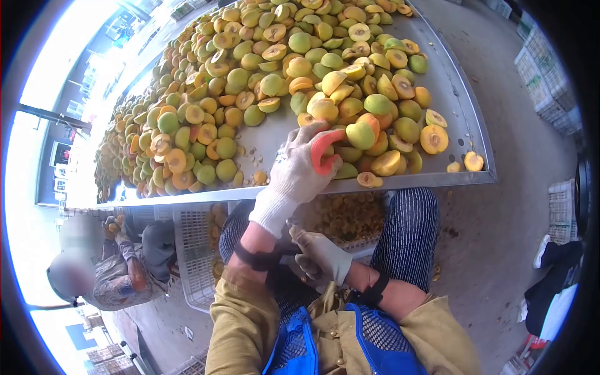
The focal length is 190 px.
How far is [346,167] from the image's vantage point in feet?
1.183

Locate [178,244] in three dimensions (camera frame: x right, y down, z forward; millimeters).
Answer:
(-537, 224, 719)

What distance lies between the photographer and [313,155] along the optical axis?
0.294m

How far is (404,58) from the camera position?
1.126 ft

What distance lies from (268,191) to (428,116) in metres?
0.373

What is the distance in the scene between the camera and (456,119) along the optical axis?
32.8cm

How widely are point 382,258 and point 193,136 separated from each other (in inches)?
22.06

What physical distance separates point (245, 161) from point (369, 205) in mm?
459

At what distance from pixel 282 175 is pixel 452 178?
329 millimetres

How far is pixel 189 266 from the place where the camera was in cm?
76.8

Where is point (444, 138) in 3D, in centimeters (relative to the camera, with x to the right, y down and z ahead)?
(30.6, -11.8, 30.3)

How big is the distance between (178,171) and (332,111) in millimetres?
417

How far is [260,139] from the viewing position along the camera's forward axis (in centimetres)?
48.4

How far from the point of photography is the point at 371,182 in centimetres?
32.6

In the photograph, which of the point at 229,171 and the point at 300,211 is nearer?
the point at 229,171

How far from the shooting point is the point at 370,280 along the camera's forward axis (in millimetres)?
299

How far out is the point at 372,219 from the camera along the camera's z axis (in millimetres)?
673

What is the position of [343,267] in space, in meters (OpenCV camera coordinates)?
(0.079, 0.127, 0.311)

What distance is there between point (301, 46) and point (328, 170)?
37.4 cm
